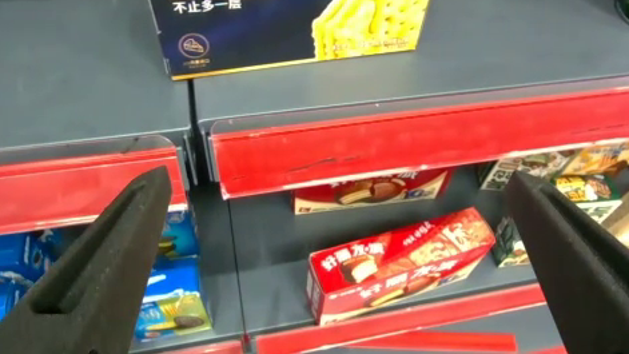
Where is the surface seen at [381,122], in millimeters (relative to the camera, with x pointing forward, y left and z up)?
(248, -37, 31)

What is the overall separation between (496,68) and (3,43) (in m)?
0.328

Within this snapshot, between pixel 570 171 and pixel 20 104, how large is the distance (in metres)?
0.675

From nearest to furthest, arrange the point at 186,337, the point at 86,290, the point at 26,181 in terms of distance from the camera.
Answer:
the point at 86,290
the point at 26,181
the point at 186,337

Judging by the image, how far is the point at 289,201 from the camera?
661 mm

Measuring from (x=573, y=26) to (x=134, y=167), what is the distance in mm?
299

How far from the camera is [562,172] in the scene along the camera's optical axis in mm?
638

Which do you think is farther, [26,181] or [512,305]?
[512,305]

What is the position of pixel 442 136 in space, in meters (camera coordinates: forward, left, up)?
(0.259, -0.075, 0.024)

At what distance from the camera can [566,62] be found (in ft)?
0.919

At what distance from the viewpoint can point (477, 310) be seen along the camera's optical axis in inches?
23.82

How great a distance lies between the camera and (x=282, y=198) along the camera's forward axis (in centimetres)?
66.3

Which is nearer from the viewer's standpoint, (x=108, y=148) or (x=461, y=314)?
(x=108, y=148)

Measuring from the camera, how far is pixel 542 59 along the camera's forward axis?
0.280 meters

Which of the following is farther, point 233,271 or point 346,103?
point 233,271

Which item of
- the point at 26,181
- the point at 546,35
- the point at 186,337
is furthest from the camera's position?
the point at 186,337

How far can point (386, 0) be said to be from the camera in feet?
0.809

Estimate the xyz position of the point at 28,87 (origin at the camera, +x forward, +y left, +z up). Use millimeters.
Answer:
(278, 184, 58)

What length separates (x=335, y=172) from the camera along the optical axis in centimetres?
25.3

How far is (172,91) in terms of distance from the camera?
0.274 meters

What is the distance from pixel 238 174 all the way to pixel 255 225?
0.403m

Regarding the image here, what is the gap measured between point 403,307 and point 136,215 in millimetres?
536

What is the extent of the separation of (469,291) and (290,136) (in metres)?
0.454
